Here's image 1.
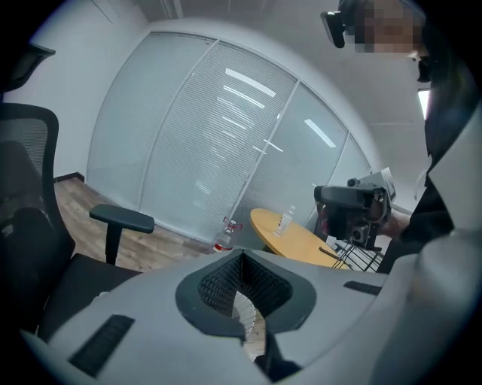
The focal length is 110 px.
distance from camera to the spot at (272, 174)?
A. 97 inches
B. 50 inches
B
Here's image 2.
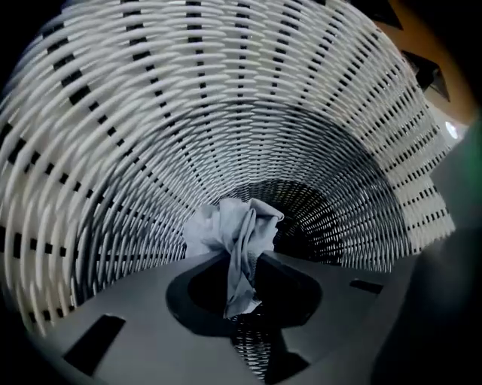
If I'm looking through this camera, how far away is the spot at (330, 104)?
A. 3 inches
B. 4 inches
B
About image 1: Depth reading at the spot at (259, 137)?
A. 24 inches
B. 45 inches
B
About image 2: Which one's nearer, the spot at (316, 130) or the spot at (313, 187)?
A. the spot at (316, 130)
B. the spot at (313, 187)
A
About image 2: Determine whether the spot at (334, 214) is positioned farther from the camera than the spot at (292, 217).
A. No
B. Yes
A
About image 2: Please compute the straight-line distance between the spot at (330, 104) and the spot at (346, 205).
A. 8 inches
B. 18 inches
A
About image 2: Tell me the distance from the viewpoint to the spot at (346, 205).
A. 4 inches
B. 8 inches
B
